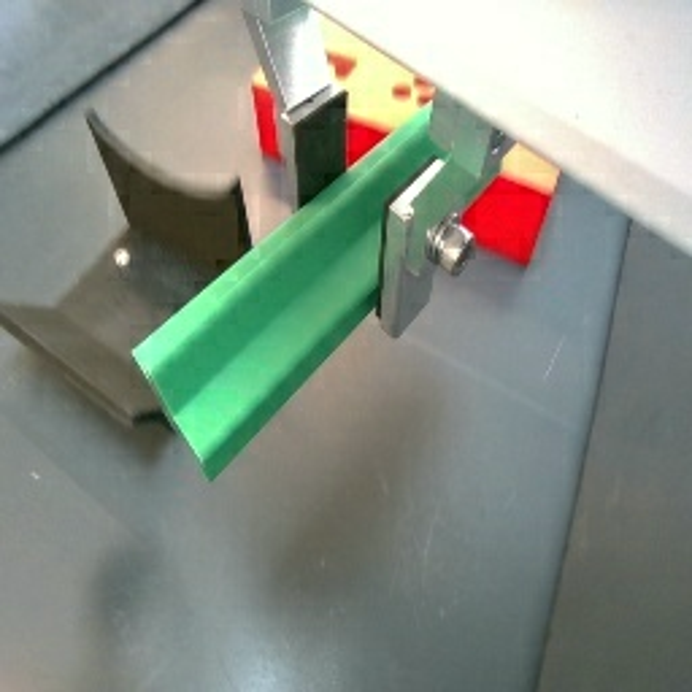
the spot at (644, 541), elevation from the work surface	3.3cm
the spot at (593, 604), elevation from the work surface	2.0cm
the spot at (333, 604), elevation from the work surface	0.0cm
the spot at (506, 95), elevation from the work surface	18.2cm
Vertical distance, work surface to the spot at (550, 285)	0.0cm
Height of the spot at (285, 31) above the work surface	16.2cm
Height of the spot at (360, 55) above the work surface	5.0cm
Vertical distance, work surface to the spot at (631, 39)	19.0cm
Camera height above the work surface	21.6cm
